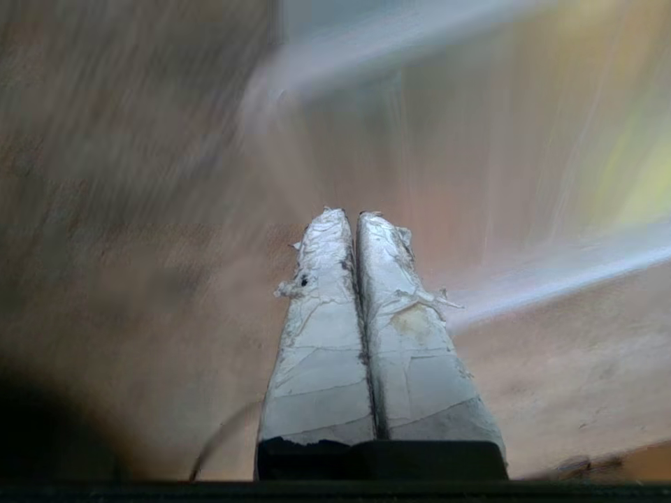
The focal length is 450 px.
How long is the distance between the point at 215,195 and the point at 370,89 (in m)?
0.106

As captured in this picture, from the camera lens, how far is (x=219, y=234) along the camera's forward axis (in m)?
0.286

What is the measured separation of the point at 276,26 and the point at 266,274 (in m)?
0.174

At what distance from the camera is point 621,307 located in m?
0.482

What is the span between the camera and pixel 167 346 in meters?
0.369

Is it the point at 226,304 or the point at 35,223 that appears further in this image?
the point at 226,304

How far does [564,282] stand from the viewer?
42.2 centimetres

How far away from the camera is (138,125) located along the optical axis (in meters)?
0.220

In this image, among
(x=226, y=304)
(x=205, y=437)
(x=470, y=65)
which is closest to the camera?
(x=470, y=65)

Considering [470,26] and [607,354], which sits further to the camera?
[607,354]

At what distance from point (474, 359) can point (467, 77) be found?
362mm

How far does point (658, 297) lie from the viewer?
48.2 centimetres

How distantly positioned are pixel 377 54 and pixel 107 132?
0.451 ft

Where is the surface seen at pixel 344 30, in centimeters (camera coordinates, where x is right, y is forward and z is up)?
(0.4, 20.4, 10.0)

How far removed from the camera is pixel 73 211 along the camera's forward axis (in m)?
0.249

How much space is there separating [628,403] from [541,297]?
50.3cm

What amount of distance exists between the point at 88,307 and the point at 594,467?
133.8 cm

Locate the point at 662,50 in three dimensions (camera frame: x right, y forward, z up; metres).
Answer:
(0.173, 0.245, 0.106)

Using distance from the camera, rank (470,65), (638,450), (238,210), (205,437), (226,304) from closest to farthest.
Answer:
(470,65), (238,210), (226,304), (205,437), (638,450)

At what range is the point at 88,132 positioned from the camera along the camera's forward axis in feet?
0.711

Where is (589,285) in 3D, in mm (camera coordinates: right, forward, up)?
(240, 436, -32)

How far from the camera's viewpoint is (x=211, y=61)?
0.672ft

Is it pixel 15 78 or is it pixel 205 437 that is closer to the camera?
pixel 15 78
